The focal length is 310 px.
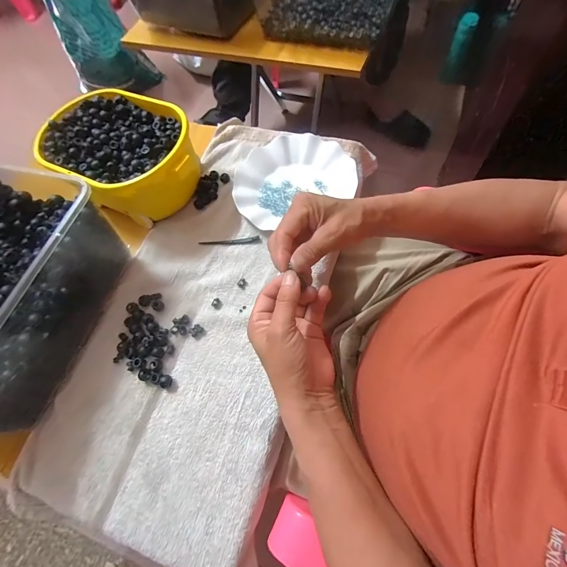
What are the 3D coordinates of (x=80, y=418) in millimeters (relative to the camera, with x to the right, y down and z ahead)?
(-247, 164, 379)

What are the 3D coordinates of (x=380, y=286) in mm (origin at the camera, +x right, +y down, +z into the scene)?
(143, 5, 458)

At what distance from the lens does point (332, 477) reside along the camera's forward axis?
0.883ft

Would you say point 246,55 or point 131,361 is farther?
point 246,55

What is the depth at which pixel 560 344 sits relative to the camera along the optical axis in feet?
0.705

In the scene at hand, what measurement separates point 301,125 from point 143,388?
1.273 m

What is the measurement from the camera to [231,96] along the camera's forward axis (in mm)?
1074

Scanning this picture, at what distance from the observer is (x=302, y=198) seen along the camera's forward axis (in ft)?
1.057

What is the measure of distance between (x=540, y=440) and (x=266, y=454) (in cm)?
24.9

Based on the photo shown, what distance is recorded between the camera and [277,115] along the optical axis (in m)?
1.334

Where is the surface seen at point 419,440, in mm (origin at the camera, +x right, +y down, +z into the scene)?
(114, 131, 260)

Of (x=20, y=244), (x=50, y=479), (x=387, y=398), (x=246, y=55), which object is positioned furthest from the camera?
(x=246, y=55)

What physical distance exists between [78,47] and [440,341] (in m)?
1.735

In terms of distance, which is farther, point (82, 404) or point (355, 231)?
point (82, 404)

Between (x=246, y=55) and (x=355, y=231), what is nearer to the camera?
(x=355, y=231)

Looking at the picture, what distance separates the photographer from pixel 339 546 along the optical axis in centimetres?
24.8

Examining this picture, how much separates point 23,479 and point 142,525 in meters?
0.157

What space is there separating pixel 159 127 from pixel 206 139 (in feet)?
0.470

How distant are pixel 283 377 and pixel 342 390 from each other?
177mm

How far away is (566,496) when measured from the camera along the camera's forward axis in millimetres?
167

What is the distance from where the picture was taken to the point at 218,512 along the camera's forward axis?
0.324 meters

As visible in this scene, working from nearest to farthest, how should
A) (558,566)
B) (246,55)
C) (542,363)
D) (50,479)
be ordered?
(558,566)
(542,363)
(50,479)
(246,55)

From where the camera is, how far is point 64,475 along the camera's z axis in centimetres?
35.4
